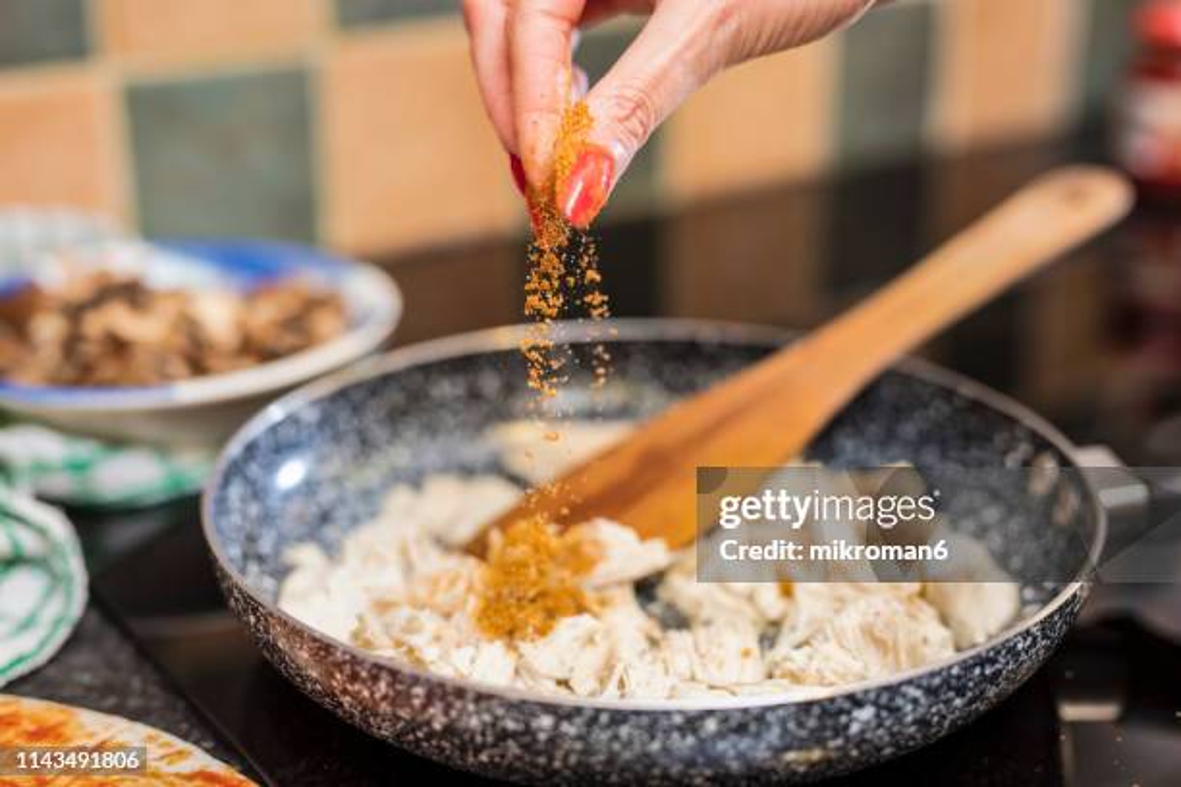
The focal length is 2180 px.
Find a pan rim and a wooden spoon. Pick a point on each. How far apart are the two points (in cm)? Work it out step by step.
Pan rim: at (641, 334), depth ~ 74.8 cm
Wooden spoon: at (824, 363), depth ~ 69.8 cm
Offset in the image plane ~ 5.8 cm
Depth offset = 74.8 - 69.8 = 5.0 cm
Straight-line distance = sqrt(offset in the image plane**2 + depth offset**2) = sqrt(5.8**2 + 5.0**2) = 7.7 cm
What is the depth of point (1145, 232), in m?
1.00
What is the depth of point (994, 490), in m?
0.68
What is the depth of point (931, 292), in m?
0.72
